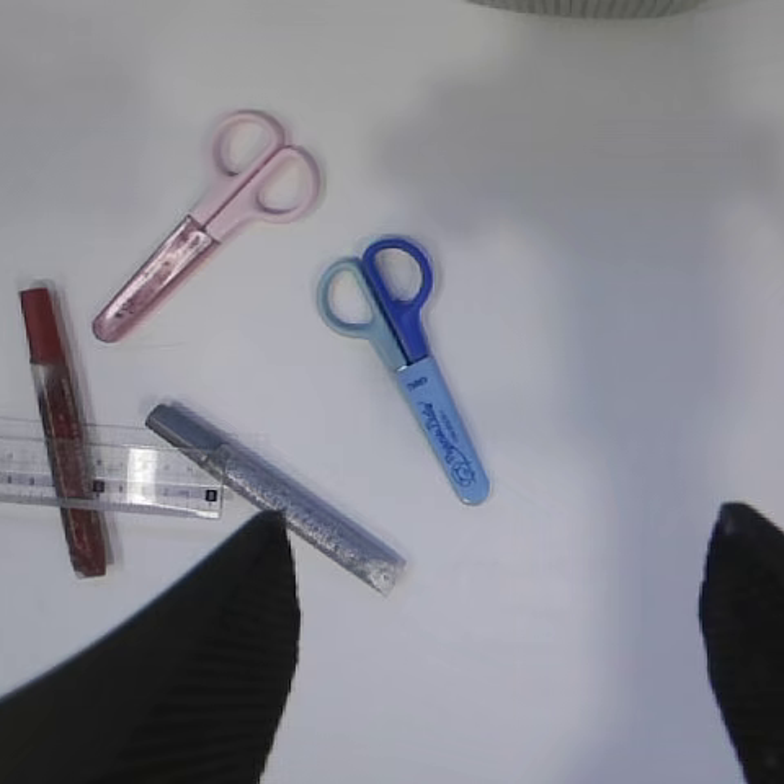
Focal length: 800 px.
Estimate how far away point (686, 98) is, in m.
0.347
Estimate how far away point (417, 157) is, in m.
0.354
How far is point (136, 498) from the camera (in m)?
0.364
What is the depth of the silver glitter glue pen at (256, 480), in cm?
35.1
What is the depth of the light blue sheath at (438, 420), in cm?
35.3
